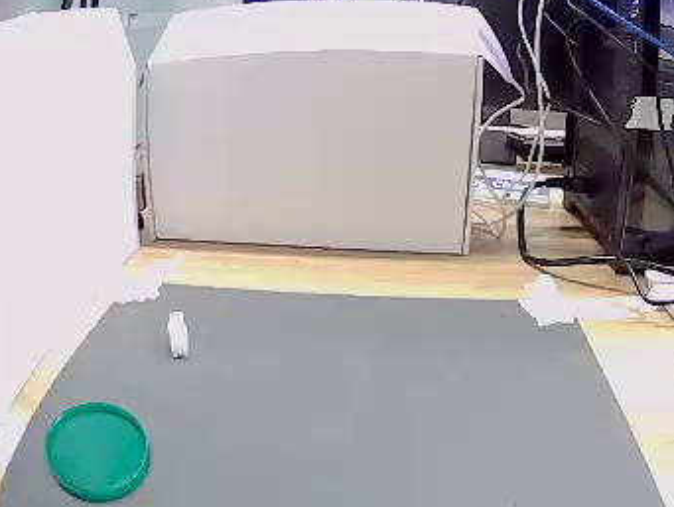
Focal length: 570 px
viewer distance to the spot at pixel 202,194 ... 55.4 cm
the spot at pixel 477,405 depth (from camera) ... 32.0 cm
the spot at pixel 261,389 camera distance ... 34.3 cm
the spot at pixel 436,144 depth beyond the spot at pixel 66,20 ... 15.5 cm
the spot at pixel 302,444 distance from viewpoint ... 29.2 cm
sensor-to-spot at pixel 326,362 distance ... 37.2 cm
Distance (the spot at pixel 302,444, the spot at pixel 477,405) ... 11.0 cm
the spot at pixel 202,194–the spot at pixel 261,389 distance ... 27.2 cm
